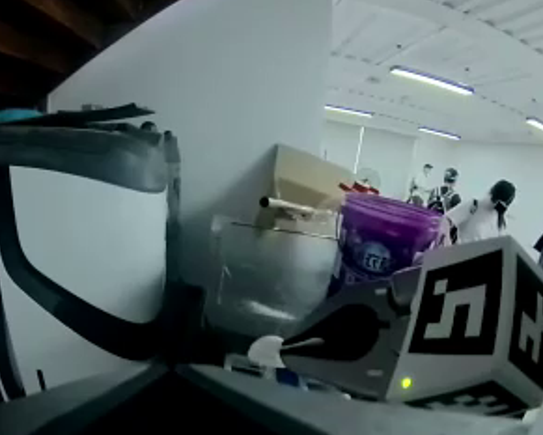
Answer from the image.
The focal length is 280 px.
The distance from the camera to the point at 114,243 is 44 centimetres.
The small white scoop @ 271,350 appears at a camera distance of 26 centimetres.
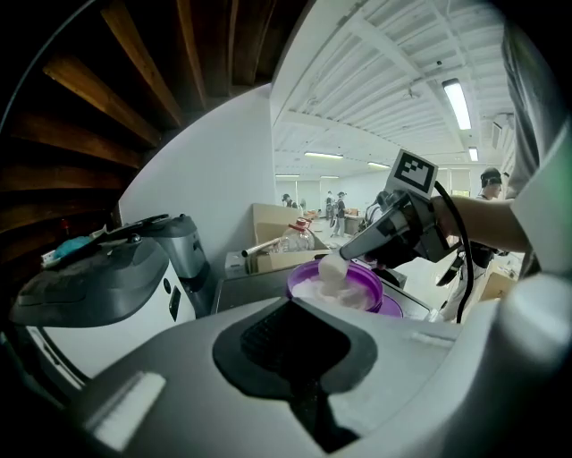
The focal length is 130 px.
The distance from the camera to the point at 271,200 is 145 centimetres.
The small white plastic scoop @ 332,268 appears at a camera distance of 20 centimetres.
